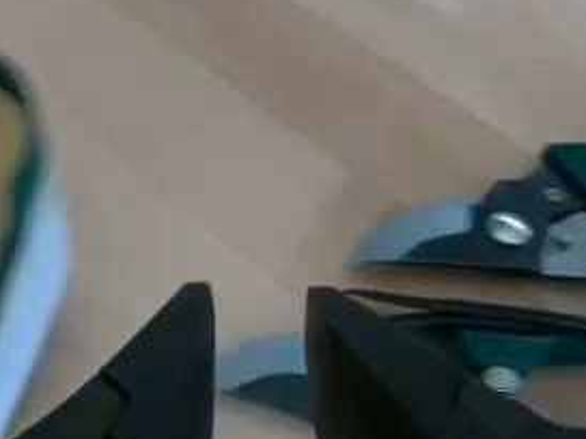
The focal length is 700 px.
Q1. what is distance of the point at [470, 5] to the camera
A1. 27.8 cm

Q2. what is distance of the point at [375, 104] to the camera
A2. 25.1 cm

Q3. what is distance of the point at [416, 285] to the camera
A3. 22.2 cm

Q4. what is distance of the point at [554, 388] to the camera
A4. 21.6 cm

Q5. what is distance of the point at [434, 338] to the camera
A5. 20.6 cm

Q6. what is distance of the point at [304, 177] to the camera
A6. 23.4 cm

